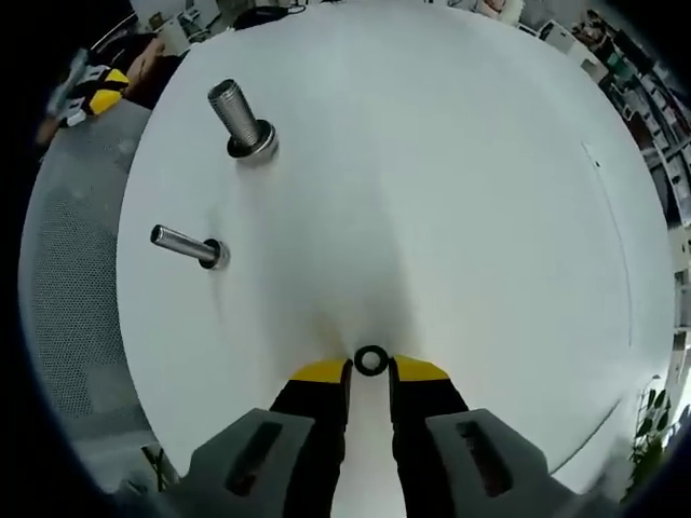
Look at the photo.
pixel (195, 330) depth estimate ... 5 in
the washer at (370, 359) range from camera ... 5 in
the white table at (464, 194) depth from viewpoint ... 6 in
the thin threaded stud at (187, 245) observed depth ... 4 in
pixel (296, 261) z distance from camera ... 5 in
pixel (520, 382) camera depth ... 5 in
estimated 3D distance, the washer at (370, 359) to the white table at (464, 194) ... 5 in
